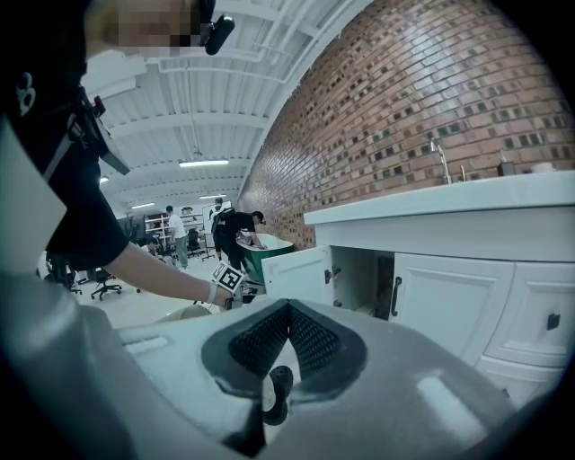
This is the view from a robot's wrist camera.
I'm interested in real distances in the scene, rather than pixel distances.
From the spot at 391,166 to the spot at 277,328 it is 923 mm.
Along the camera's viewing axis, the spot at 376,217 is 314 mm out.
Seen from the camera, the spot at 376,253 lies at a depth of 777 mm.
